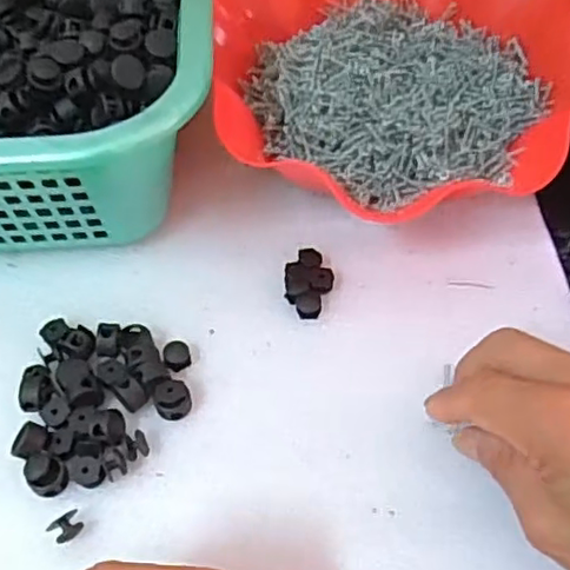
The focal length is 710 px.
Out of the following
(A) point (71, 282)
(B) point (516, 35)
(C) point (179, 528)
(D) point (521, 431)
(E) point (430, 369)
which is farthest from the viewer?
(B) point (516, 35)

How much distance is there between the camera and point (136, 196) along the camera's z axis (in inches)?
14.63

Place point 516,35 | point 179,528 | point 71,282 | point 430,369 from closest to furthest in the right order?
point 179,528 < point 430,369 < point 71,282 < point 516,35

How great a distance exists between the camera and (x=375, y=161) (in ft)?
1.26

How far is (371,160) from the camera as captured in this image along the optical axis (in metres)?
0.39

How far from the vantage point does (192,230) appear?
0.41 metres

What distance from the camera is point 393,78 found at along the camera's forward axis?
1.392ft

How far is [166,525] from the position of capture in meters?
0.32

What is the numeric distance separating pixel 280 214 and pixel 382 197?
0.223ft

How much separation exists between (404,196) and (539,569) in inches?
7.50

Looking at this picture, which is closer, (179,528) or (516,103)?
(179,528)

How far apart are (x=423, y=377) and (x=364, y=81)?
180 millimetres

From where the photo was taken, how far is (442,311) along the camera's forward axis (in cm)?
37.1

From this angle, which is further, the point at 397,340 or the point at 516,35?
the point at 516,35

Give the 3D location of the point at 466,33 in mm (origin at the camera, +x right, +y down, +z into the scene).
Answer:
(114, -157, 453)

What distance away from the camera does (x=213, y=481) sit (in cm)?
32.6

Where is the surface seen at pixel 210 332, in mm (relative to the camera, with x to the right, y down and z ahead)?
(-39, 25, 370)

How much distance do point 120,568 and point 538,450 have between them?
0.15 meters

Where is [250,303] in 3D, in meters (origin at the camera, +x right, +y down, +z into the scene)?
(-0.018, 0.010, 0.381)

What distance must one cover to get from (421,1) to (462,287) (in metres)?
0.21

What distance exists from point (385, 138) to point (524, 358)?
0.526 feet

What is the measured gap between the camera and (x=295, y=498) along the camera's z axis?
319mm
